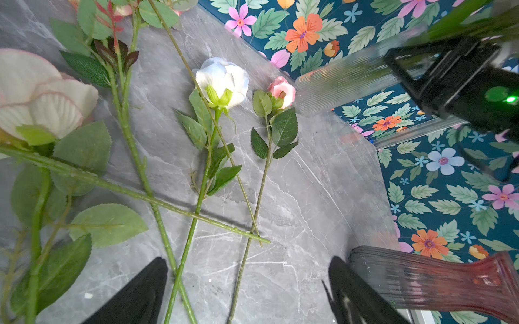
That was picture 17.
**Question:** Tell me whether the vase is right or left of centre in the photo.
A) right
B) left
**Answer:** A) right

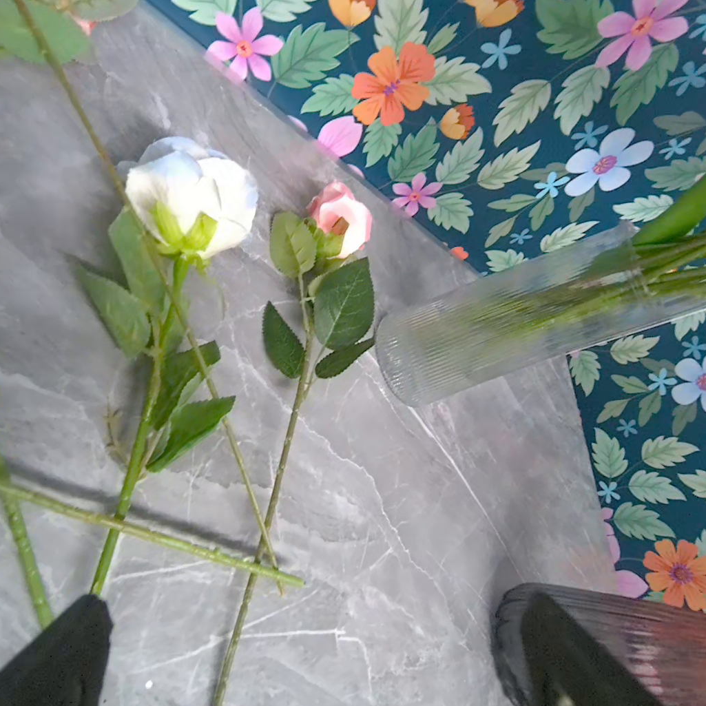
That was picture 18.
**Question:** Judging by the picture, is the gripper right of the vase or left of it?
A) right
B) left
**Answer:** B) left

